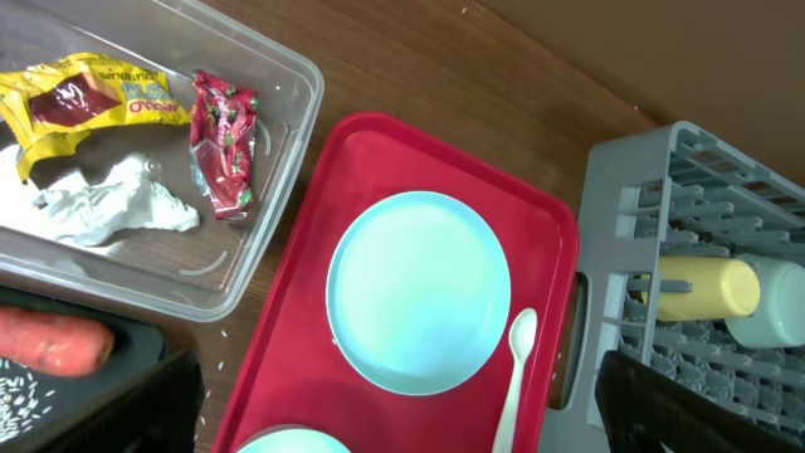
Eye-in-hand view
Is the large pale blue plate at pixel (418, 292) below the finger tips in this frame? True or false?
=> False.
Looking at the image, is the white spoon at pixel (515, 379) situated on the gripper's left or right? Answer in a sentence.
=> To center on the white spoon at pixel (515, 379), the arm must translate right.
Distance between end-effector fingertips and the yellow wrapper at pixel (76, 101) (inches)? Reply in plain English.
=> Straight-line range from the fingertips to the yellow wrapper at pixel (76, 101): 11.7 in.
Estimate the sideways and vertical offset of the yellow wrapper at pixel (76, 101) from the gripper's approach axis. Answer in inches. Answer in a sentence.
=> To center the yellow wrapper at pixel (76, 101) on the tool axis, the gripper moves 8.5 in left and 1.2 in up.
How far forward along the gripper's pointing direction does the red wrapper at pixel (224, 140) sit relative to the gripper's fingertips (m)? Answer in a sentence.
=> In the gripper's forward direction, the gap from the tips to the red wrapper at pixel (224, 140) measures 0.254 m.
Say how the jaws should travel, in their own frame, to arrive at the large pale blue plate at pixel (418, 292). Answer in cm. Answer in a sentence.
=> In the end effector's own frame, reaching the large pale blue plate at pixel (418, 292) takes a move of 1.5 cm right, 15.6 cm down and 25.4 cm forward.
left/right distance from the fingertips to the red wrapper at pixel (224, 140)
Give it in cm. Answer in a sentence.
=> With respect to the gripper tips, the lateral displacement of the red wrapper at pixel (224, 140) is 14.4 cm left.
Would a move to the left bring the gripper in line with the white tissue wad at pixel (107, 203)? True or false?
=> True
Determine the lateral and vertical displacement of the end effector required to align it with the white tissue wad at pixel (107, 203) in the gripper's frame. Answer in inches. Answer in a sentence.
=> Aligning the claw with the white tissue wad at pixel (107, 203) in the gripper frame takes 8.5 in left and 1.6 in down.
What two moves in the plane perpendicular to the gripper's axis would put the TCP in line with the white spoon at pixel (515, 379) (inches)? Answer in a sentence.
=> Aligning the claw with the white spoon at pixel (515, 379) in the gripper's frame takes 4.5 in right and 9.9 in down.
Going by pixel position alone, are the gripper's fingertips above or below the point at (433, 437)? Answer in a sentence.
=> The gripper's fingertips appear above the point at (433, 437) in the camera image.
